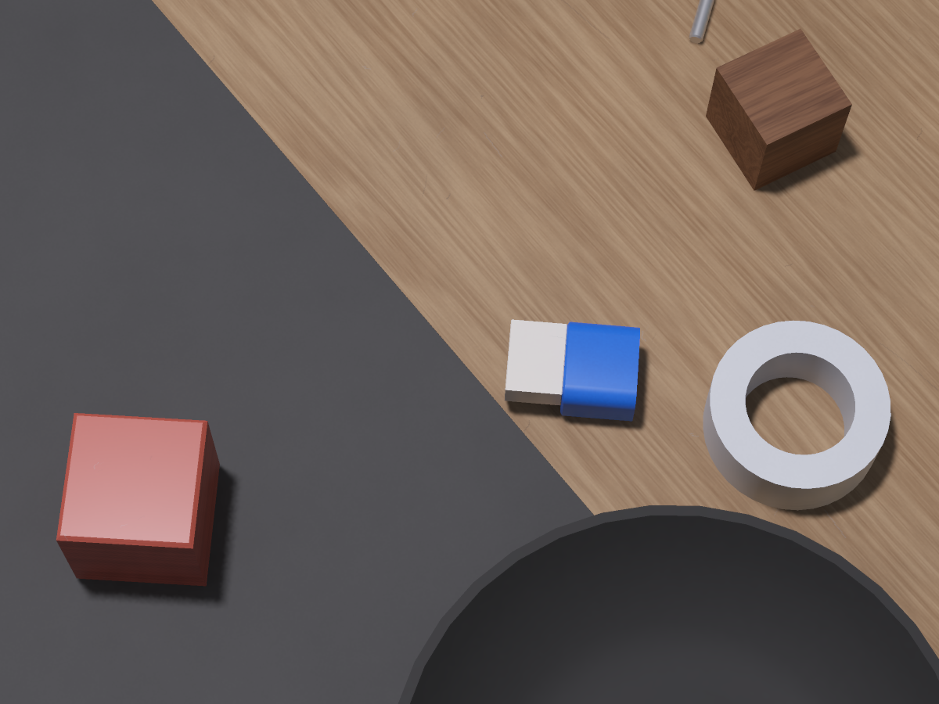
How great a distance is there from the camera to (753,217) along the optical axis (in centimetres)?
67.3

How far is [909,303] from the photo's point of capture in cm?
66.2

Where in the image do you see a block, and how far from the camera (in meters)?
(139,499), 0.595 meters

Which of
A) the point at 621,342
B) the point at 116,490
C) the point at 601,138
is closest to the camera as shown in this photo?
the point at 116,490

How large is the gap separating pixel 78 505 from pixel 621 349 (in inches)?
6.44

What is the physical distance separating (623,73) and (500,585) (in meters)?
0.18

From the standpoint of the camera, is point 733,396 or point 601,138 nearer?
point 733,396

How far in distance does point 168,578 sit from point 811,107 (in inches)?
9.34

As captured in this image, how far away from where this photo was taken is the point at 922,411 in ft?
2.12

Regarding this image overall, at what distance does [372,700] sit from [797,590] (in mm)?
124

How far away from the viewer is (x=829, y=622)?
604 mm

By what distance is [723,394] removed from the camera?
62.9 centimetres

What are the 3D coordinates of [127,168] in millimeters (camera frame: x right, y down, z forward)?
(-107, -57, 678)

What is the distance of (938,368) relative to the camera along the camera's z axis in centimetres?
65.3

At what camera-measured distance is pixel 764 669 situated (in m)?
0.61

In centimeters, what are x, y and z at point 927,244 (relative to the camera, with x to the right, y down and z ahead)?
(14.2, -3.3, 66.9)

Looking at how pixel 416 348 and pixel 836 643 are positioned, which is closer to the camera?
pixel 836 643

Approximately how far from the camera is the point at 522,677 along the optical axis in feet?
1.99
